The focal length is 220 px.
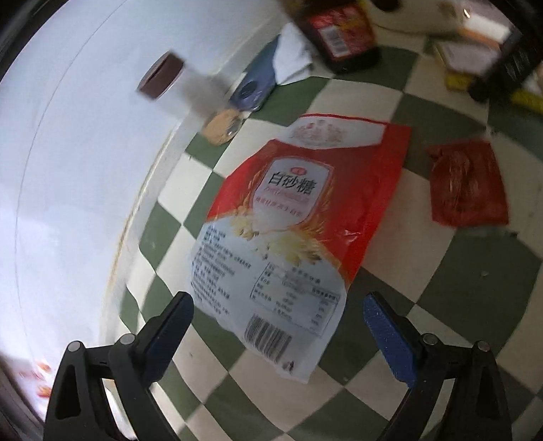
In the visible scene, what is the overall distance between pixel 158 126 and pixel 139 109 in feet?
0.139

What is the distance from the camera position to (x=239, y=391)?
0.569ft

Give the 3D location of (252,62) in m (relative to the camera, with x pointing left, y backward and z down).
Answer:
(0.035, -0.298, -0.271)

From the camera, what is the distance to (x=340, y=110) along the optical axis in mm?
188

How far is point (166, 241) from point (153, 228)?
4.3 centimetres

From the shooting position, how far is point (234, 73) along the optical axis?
0.970 ft

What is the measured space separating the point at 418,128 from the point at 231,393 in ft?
1.036

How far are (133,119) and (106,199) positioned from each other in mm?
123

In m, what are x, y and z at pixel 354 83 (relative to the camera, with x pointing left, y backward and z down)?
(-0.088, -0.189, -0.150)

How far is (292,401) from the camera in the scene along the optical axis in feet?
0.464

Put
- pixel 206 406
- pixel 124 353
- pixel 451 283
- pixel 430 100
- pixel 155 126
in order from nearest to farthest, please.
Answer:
pixel 124 353, pixel 451 283, pixel 430 100, pixel 206 406, pixel 155 126

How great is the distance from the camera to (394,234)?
0.134 metres

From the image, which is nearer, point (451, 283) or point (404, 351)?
point (404, 351)

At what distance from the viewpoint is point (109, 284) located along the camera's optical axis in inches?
11.94

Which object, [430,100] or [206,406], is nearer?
[430,100]

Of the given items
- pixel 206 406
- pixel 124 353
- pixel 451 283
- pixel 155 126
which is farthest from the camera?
pixel 155 126

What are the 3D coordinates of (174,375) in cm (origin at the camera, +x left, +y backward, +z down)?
(14.4, -23.4, 22.4)

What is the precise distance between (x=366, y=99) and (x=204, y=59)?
247 mm

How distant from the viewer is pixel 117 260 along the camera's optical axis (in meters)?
0.303

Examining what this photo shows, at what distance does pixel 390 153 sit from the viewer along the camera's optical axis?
0.146m

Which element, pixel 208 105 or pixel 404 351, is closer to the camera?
pixel 404 351

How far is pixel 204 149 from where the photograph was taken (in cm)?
28.7

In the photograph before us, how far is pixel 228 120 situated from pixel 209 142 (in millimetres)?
44
